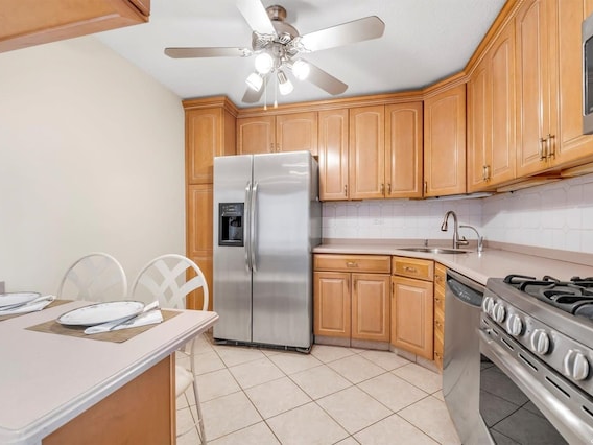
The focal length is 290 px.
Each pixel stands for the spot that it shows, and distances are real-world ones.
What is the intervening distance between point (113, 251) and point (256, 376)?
1399 mm

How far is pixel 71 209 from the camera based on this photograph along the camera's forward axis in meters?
1.78

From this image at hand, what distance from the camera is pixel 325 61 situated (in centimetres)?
225

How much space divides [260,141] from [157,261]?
1.93 meters

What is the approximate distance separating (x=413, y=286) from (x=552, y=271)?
99cm

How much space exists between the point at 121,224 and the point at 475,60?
2929mm

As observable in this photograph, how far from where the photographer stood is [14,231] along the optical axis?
4.82 ft

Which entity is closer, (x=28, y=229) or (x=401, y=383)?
(x=28, y=229)

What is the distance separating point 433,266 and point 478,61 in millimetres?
1550

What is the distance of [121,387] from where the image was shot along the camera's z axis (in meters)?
0.69

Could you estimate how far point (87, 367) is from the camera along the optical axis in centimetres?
65

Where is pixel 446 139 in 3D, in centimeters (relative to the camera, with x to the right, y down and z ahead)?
(132, -73, 254)

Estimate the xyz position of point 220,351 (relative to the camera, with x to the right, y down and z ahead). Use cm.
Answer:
(-67, 114, 253)

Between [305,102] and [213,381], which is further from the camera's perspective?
[305,102]

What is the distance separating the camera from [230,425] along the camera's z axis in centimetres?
160

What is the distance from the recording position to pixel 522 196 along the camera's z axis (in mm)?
2107

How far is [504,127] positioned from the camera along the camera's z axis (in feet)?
5.83

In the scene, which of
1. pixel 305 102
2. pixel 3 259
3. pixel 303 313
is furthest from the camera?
pixel 305 102

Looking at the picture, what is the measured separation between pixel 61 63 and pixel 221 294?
2.00 meters

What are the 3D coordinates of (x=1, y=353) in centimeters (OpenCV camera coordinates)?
(-74, 33, 72)

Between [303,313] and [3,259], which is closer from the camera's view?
[3,259]

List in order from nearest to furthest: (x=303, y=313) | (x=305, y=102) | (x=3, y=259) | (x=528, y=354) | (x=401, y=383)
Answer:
(x=528, y=354) < (x=3, y=259) < (x=401, y=383) < (x=303, y=313) < (x=305, y=102)

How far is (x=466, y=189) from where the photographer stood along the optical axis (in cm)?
242
